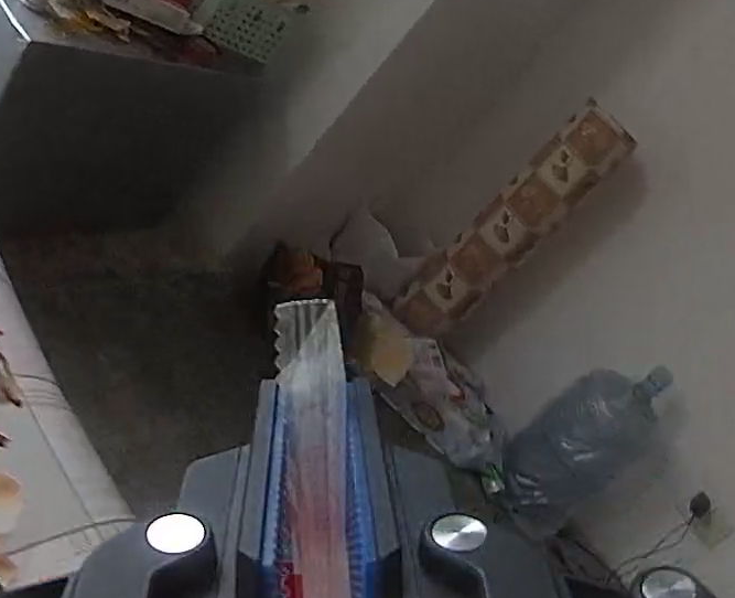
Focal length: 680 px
Depth of the point at [510, 24] from the viewer? Use a full sentence.
=> The camera sees the point at [510, 24] at a depth of 4.8 feet.
I want to know how far the point at [363, 180] is from the camera. Use a full sentence.
=> The photo places the point at [363, 180] at a depth of 5.3 feet.
The point at [639, 42] vs the point at [77, 93]: is the first one nearer the camera? Yes or no?
=> no
Is the distance from the camera to the point at [473, 205] smaller than the distance from the camera to the point at [538, 441]? Yes or no?
=> no
From where this photo was taken, how far away is the point at [412, 324]? Use a full sentence.
=> The photo places the point at [412, 324] at a depth of 5.6 feet.
